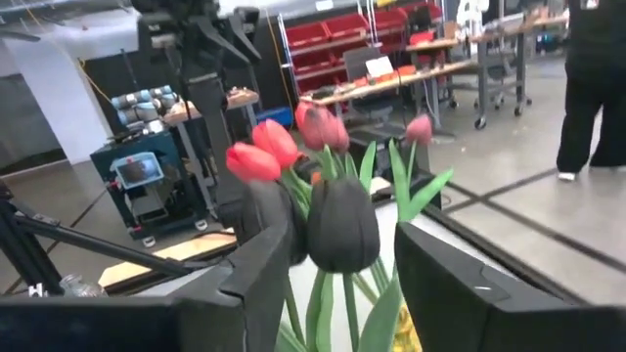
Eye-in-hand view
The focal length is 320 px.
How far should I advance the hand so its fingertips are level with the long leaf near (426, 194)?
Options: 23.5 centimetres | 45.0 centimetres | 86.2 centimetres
23.5 centimetres

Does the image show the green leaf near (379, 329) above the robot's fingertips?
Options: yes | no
no

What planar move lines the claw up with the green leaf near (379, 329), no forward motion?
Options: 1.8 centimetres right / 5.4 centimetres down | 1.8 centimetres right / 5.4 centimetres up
1.8 centimetres right / 5.4 centimetres down

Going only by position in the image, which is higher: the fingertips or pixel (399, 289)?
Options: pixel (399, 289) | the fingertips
the fingertips

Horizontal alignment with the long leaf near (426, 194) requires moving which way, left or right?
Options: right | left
right

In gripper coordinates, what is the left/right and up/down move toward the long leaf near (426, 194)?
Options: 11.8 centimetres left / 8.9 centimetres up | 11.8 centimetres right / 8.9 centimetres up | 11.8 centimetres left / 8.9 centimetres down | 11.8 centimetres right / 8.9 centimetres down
11.8 centimetres right / 8.9 centimetres down

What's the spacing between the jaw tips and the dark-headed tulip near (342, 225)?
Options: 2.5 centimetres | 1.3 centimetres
2.5 centimetres

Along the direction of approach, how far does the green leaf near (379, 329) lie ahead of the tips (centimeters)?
0.9 centimetres

